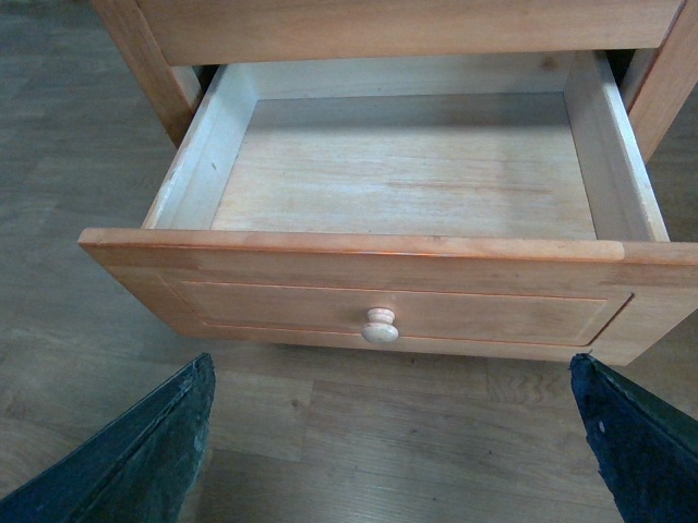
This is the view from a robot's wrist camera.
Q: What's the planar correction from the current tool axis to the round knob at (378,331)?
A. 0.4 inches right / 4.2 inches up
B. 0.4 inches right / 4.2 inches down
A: B
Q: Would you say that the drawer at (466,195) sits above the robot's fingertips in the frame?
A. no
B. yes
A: B
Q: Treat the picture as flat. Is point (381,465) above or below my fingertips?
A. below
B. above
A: A
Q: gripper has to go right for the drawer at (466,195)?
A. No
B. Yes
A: B
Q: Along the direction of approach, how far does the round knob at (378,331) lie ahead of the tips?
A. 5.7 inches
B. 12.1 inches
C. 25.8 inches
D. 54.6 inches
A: A
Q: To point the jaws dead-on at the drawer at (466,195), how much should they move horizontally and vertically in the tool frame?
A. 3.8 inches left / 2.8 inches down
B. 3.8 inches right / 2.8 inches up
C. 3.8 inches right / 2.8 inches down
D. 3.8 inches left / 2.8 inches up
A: C
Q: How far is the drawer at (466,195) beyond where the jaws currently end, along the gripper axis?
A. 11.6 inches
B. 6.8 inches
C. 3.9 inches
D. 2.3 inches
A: A
